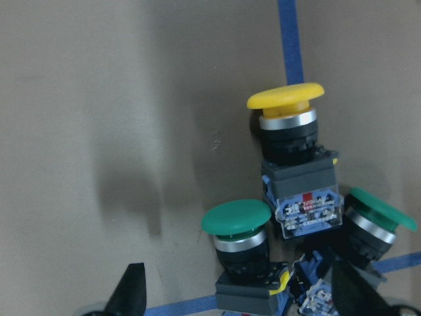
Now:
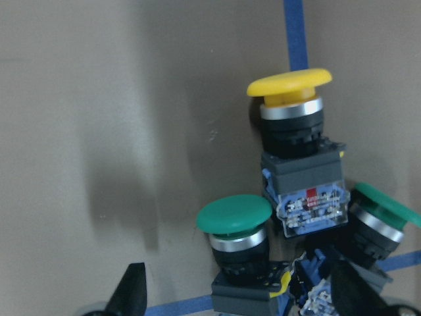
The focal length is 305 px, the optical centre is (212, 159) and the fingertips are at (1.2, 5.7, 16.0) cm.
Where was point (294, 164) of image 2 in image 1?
[291, 171]
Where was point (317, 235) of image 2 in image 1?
[313, 237]
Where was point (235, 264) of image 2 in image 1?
[237, 263]
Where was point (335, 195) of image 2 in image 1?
[329, 200]
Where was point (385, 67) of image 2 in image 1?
[375, 80]
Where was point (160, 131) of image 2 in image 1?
[168, 141]
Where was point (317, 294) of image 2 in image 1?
[315, 293]
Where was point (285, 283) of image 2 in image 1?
[284, 282]
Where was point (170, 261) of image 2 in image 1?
[177, 262]
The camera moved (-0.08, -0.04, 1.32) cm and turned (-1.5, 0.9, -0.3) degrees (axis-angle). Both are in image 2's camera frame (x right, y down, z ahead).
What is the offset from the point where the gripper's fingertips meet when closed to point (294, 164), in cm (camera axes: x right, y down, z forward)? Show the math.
In image 1: (291, 171)
Lens distortion: small
Corrected for the turn = (291, 171) rotated by (1.5, -0.9, 0.3) degrees = (286, 163)
Shift in x = 286 - 294 = -8 px, too small to triangulate
Estimated depth ≈ 14.3 cm
Right of the camera = (x - centre x) × depth / focal length = (294 - 212) × 14.3 / 305 = 3.8 cm
Down from the camera = (y - centre y) × depth / focal length = (164 - 159) × 14.3 / 305 = 0.2 cm
Offset = (right, down, depth) - fingertips = (3.8, 0.2, 14.3) - (1.2, 5.7, 16.0) = (2.6, -5.5, -1.7) cm
Between the fingers? no
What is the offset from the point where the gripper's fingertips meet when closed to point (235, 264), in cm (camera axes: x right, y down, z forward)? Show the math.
In image 1: (237, 263)
Lens distortion: small, but the point shifts too little to triangulate reliably
Estimated depth ≈ 14.9 cm
Right of the camera = (x - centre x) × depth / focal length = (235 - 212) × 14.9 / 305 = 1.1 cm
Down from the camera = (y - centre y) × depth / focal length = (264 - 159) × 14.9 / 305 = 5.1 cm
Offset = (right, down, depth) - fingertips = (1.1, 5.1, 14.9) - (1.2, 5.7, 16.0) = (-0.1, -0.6, -1.1) cm
Between the fingers? yes
